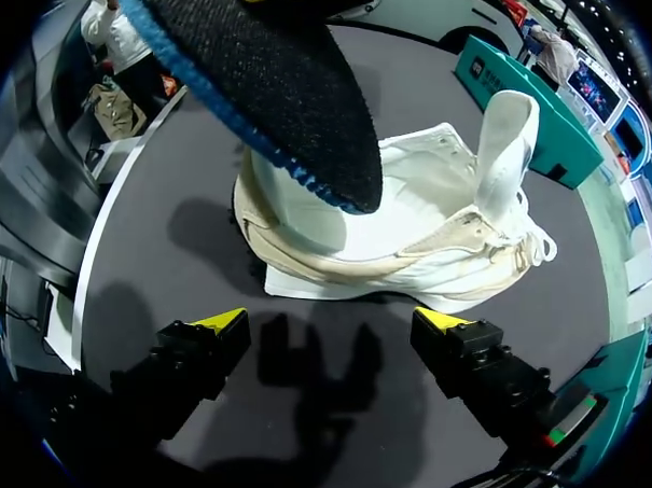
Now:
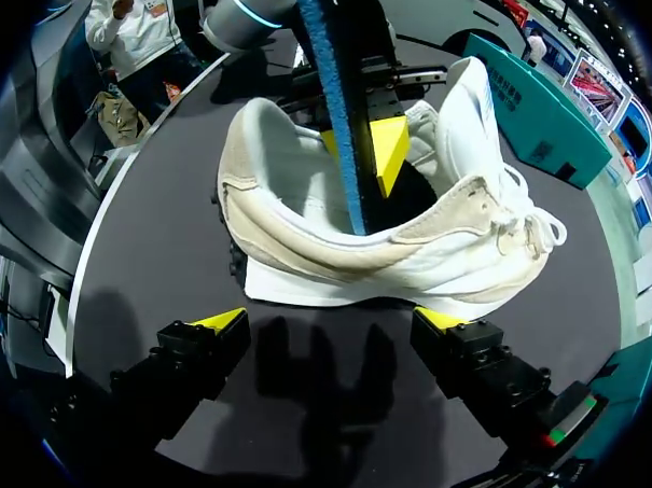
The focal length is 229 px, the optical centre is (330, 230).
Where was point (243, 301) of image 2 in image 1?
[247, 295]
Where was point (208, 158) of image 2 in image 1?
[213, 156]
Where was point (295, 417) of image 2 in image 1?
[295, 404]
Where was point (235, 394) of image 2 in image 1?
[238, 383]
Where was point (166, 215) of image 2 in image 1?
[171, 211]
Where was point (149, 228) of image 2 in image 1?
[154, 223]
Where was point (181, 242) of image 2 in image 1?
[187, 238]
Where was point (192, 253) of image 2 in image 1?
[198, 249]
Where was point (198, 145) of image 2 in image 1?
[203, 142]
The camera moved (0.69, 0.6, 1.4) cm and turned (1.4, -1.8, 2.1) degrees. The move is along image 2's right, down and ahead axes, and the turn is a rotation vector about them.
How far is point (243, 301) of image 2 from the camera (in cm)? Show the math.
Same point in image 1: (247, 295)
Lens distortion: too large to triangulate
Estimated depth ≈ 16.5 cm
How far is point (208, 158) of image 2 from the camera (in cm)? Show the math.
Same point in image 1: (213, 156)
Lens distortion: too large to triangulate
Estimated depth ≈ 23.8 cm
